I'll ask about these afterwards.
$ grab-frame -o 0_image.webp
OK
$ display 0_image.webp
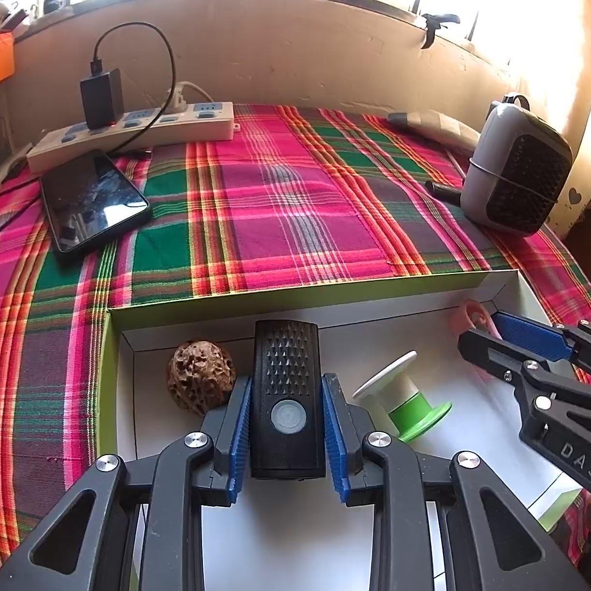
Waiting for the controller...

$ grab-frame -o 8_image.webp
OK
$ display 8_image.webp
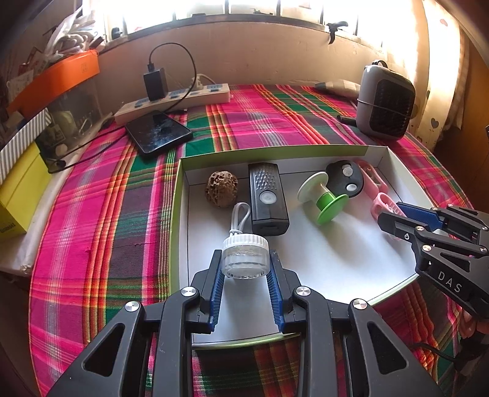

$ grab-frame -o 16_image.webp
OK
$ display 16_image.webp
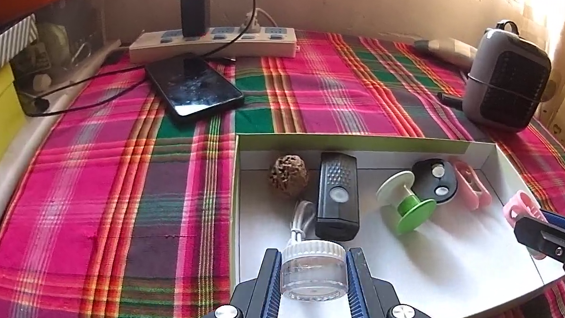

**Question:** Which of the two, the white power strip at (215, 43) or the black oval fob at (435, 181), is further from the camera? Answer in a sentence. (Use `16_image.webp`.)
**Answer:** From the camera's viewpoint, the farther of the white power strip at (215, 43) and the black oval fob at (435, 181) is the white power strip.

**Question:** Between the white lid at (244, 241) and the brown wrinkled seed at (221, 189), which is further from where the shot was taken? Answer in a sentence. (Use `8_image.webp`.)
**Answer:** Checking the brown wrinkled seed at (221, 189) against the white lid at (244, 241), the farther from the camera turns out to be the brown wrinkled seed.

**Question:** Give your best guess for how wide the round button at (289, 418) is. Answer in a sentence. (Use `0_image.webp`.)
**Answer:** From the image, the width of the round button at (289, 418) is estimated at 1.3 centimetres.

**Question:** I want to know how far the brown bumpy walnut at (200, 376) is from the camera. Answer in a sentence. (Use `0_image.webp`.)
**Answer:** The brown bumpy walnut at (200, 376) appears at a camera distance of 10.4 centimetres.

